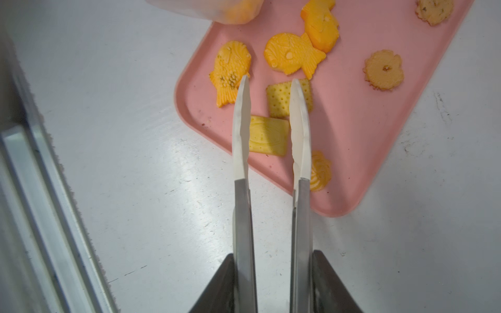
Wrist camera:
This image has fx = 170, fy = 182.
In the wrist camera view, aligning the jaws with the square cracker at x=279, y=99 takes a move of 1.4 cm right and 6.1 cm up.
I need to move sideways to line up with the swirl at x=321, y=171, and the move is 5.7 cm right.
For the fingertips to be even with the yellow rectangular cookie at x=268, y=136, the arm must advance 11.1 cm.
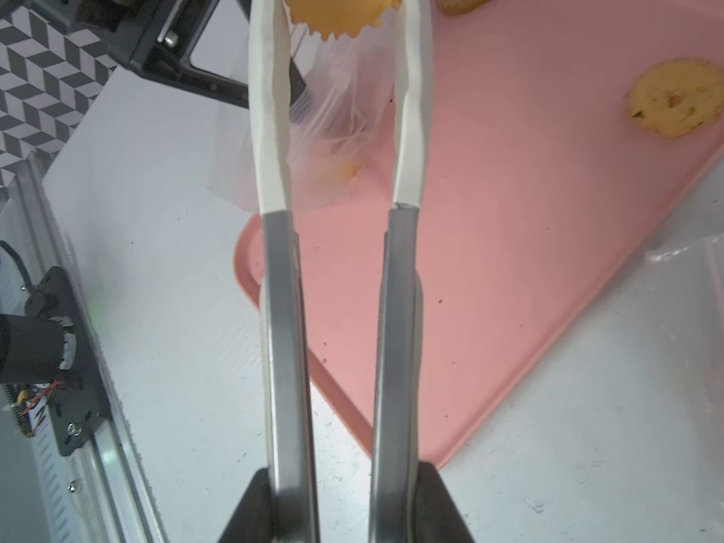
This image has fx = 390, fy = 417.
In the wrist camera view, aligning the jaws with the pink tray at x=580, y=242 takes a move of 13.9 cm right and 0.3 cm up.
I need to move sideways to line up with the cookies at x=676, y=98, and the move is 18.4 cm right.
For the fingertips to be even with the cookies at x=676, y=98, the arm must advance 16.2 cm.
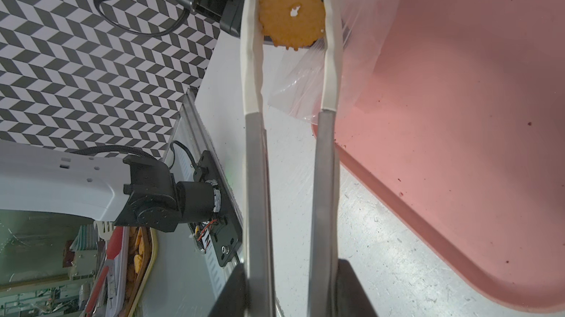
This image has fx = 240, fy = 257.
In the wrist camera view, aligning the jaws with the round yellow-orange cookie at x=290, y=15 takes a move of 0.3 cm right and 8.4 cm up.
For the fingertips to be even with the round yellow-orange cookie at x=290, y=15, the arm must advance 6.6 cm.
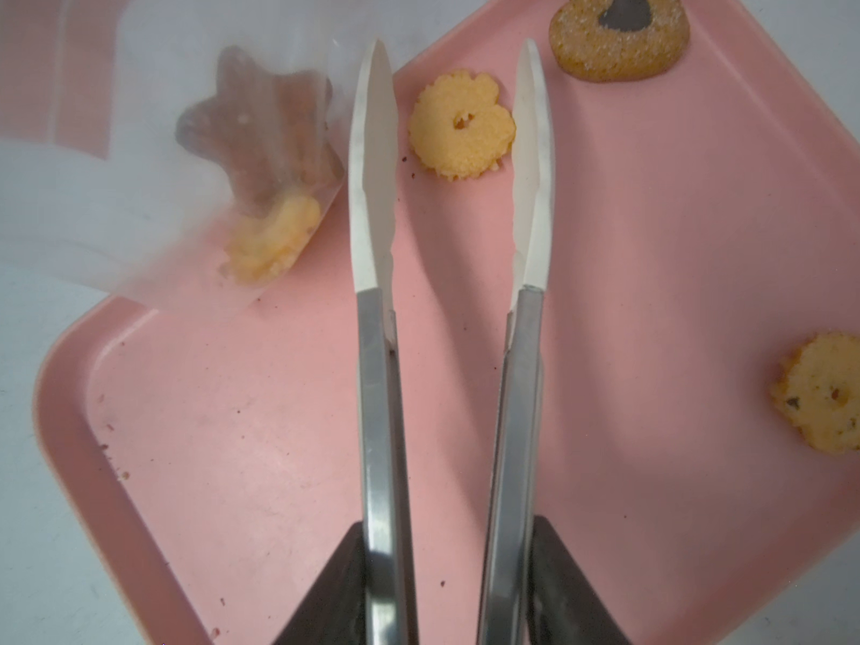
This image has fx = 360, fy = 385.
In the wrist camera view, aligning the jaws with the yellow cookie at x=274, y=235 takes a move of 6.3 cm left and 5.7 cm up.
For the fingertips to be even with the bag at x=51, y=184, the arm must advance 10.8 cm.
